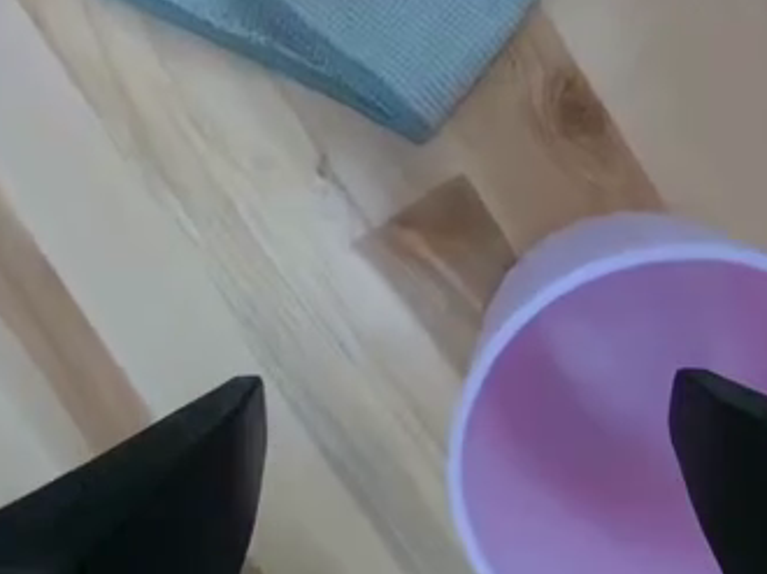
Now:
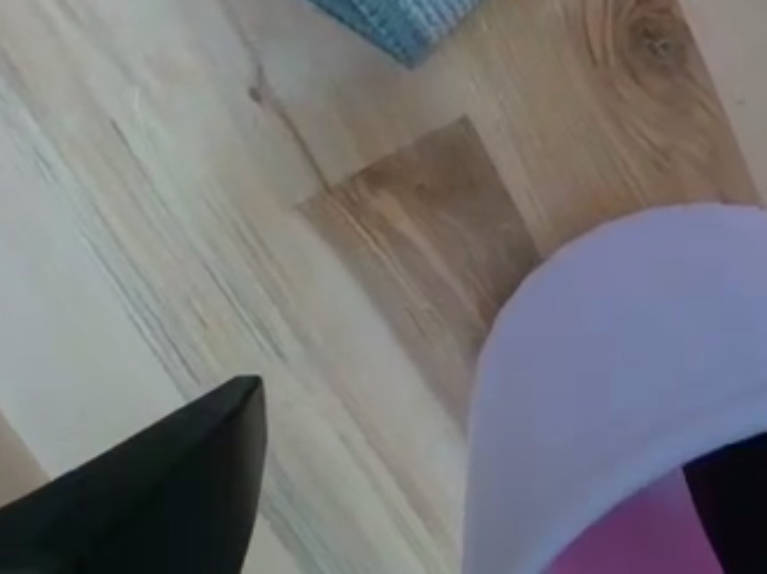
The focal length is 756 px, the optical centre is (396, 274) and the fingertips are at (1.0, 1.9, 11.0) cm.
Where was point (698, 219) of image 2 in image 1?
[616, 221]
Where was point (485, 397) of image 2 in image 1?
[478, 359]
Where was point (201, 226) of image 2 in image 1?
[287, 263]
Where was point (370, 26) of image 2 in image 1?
[391, 120]
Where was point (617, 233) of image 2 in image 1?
[564, 237]
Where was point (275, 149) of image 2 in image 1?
[335, 208]
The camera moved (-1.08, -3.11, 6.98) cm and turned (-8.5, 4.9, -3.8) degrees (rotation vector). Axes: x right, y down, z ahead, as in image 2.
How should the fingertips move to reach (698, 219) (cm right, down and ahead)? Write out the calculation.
Match in image 1: (616, 221)
Lens distortion: small
With the camera's turn undone = (616, 221) rotated by (8.5, -4.9, 3.8) degrees = (558, 121)
Parallax in x = 558 - 698 = -140 px
Pixels from centre = 558 - 396 = 162 px
Depth = (focal length × move right - pixels from centre × move ahead) / parallax = (756 × (-1.08) - 162 × 6.98) / (-140) = (-816.48 - 1130.76) / (-140) = -1947.24 / (-140) = 13.9 cm
Right of the camera = (x - centre x) × depth / focal length = (698 - 396) × 13.9 / 756 = 5.6 cm
Down from the camera = (y - centre y) × depth / focal length = (219 - 274) × 13.9 / 756 = -1.0 cm
From the fingertips = (right, down, depth) - fingertips = (5.6, -1.0, 13.9) - (1.0, 1.9, 11.0) = (4.6, -2.9, 2.9) cm
Between the fingers? no
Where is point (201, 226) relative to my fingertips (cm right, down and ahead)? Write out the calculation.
Match in image 1: (287, 263)
Lens distortion: small
With the camera's turn undone = (287, 263) rotated by (8.5, -4.9, 3.8) degrees = (223, 139)
Parallax in y = 139 - 226 = -87 px
Pixels from centre = 139 - 274 = -135 px
Depth = (focal length × move down - pixels from centre × move ahead) / parallax = (756 × (-3.11) - (-135) × 6.98) / (-87) = (-2351.16 - (-942.3)) / (-87) = -1408.86 / (-87) = 16.2 cm
Right of the camera = (x - centre x) × depth / focal length = (201 - 396) × 16.2 / 756 = -4.2 cm
Down from the camera = (y - centre y) × depth / focal length = (226 - 274) × 16.2 / 756 = -1.0 cm
From the fingertips = (right, down, depth) - fingertips = (-4.2, -1.0, 16.2) - (1.0, 1.9, 11.0) = (-5.2, -2.9, 5.2) cm
Between the fingers? no
